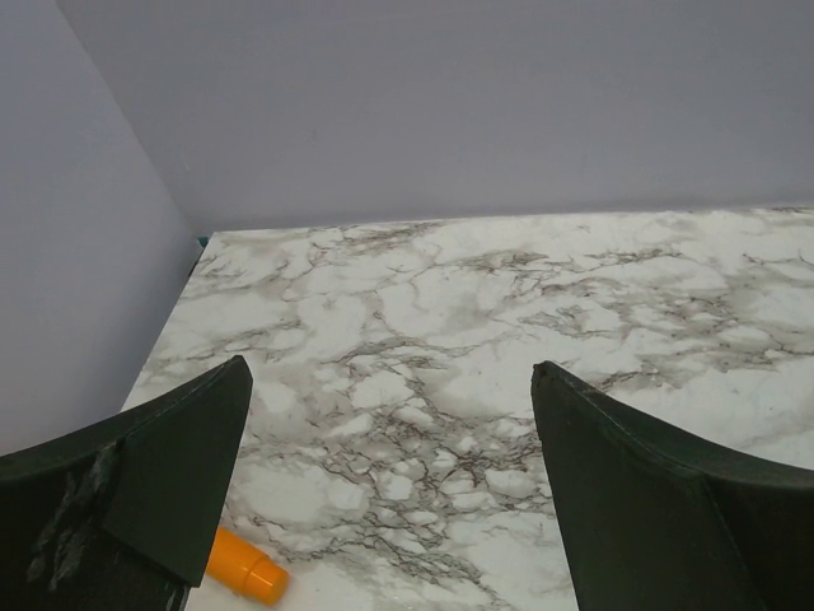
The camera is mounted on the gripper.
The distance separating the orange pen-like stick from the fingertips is 29.1 centimetres.
